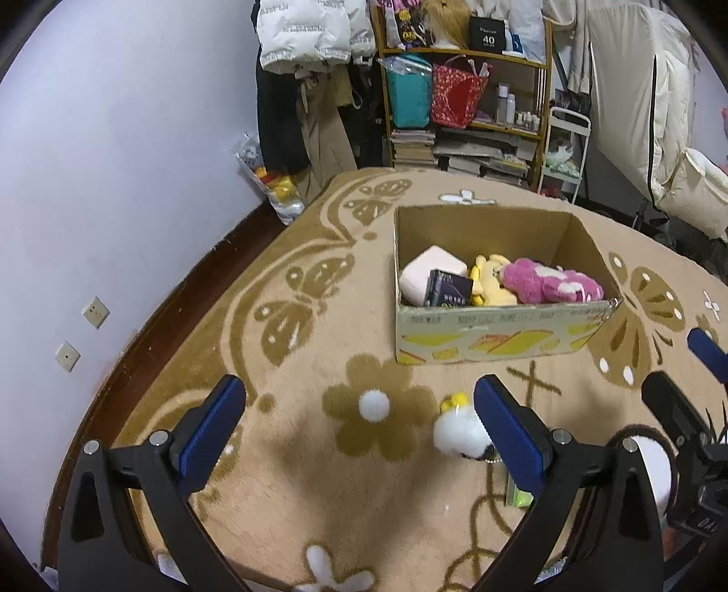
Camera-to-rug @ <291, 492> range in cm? 21.4 centimeters
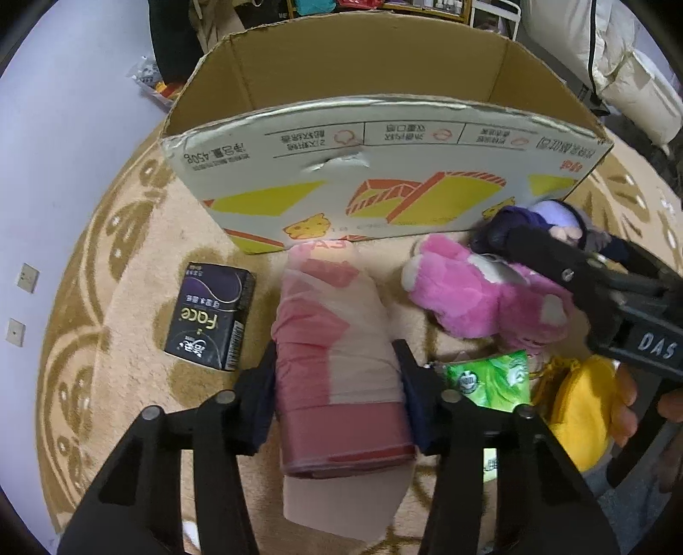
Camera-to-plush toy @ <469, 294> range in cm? 12.0 centimeters
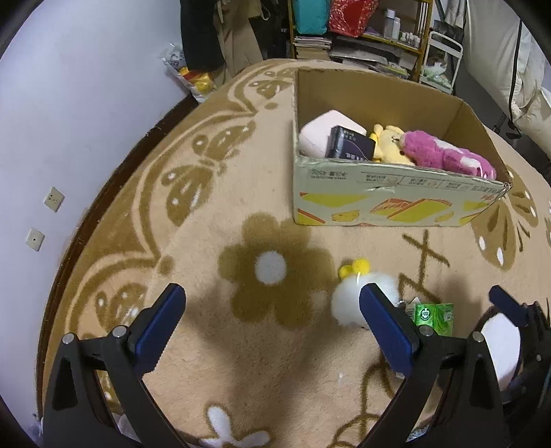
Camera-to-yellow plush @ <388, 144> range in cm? 20.4 centimeters
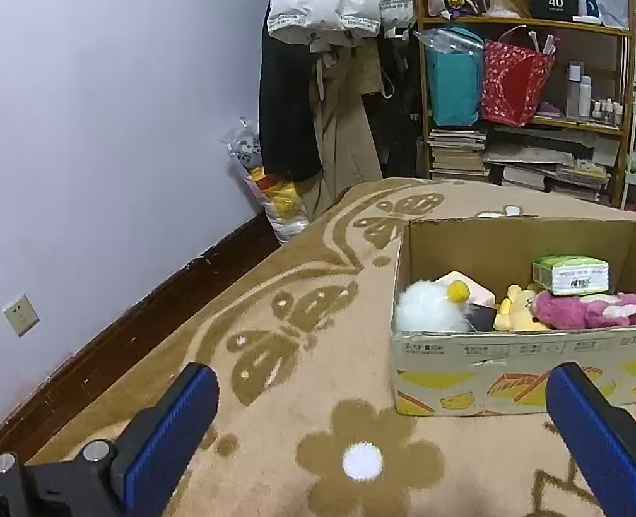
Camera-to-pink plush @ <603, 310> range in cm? 22.9 centimeters
